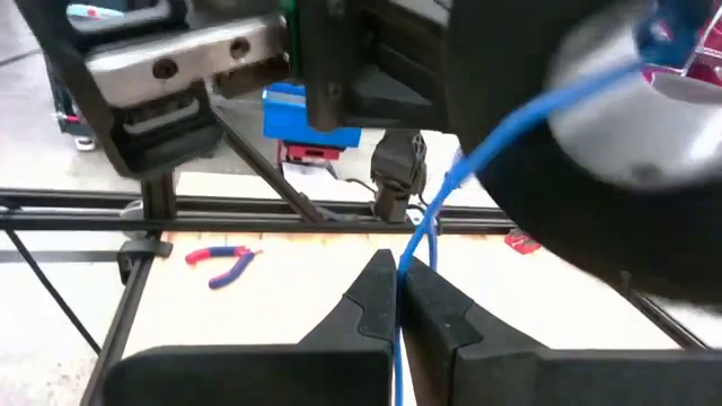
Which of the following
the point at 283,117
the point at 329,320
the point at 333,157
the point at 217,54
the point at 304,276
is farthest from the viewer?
the point at 333,157

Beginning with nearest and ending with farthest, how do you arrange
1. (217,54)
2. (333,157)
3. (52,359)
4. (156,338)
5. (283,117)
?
(217,54) < (156,338) < (52,359) < (283,117) < (333,157)

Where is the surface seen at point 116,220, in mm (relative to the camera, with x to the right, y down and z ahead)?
(-333, 21, 490)

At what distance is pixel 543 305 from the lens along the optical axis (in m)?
0.55

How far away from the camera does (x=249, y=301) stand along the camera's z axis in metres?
0.44

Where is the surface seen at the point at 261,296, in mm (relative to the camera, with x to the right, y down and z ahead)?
(-126, 113, 452)

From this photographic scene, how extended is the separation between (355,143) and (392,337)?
6.506 ft

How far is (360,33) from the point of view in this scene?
0.10 m

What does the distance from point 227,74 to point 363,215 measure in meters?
0.54

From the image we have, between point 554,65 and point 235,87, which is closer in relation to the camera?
point 554,65

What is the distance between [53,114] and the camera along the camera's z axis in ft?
7.76

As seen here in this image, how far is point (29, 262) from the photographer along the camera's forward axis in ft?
1.75

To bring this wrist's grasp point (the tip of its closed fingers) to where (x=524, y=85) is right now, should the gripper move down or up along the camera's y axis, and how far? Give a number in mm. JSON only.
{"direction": "up", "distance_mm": 45}

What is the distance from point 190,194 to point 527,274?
57.3cm

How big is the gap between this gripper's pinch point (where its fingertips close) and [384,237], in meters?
0.51

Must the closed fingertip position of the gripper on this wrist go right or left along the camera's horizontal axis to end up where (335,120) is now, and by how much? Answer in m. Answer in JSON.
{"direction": "left", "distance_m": 0.019}

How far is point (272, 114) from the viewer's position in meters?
1.84

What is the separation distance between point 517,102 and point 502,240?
65.1 centimetres

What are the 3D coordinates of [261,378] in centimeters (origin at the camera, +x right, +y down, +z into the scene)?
(-1.0, 1.7, 3.5)

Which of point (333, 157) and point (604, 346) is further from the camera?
point (333, 157)

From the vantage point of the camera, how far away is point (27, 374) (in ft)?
3.31

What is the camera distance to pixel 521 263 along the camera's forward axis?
629 millimetres

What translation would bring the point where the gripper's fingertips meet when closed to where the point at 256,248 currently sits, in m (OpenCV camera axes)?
(-0.162, 0.044, 0.414)

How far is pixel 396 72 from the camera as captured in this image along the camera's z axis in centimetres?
10.6

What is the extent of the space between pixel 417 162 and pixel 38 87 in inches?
132.45

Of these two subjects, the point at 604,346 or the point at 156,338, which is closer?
the point at 156,338

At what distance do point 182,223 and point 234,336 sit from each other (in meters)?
0.21
